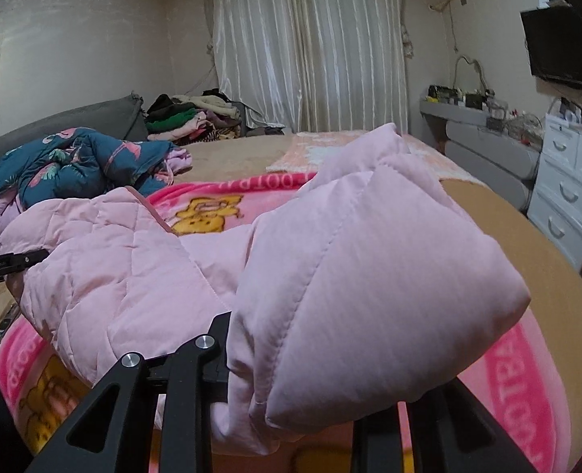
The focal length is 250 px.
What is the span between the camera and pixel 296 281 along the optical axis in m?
0.063

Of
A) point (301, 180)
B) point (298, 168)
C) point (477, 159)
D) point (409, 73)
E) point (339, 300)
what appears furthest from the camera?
point (409, 73)

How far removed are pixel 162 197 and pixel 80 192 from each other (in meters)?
0.381

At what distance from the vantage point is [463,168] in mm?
1583

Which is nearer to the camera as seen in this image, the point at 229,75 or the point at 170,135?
the point at 170,135

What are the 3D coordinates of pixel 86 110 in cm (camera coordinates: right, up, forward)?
(-160.6, 100.1, 125.6)

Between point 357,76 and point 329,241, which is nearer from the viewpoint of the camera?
point 329,241

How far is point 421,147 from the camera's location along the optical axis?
43.14 inches

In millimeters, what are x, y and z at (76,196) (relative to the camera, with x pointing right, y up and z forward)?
(-821, 152, 675)

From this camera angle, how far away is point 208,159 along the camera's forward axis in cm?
126.2

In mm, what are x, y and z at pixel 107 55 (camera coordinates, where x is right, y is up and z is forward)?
(-1699, 1702, 1348)

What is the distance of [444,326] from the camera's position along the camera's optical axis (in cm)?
4.4

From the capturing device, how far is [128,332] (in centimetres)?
10.7

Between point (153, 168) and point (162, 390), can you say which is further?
point (153, 168)

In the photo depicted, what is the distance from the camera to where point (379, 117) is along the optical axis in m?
2.434

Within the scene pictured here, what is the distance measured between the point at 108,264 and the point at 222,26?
3.071m

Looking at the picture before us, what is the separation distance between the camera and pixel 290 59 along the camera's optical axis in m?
2.141

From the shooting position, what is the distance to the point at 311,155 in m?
1.039

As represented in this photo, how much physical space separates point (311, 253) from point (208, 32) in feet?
10.863

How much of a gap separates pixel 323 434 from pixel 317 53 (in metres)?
2.868

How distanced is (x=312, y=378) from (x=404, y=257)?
0.118ft

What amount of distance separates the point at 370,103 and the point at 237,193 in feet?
7.827

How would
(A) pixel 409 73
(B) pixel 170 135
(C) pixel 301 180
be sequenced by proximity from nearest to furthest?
(C) pixel 301 180
(B) pixel 170 135
(A) pixel 409 73
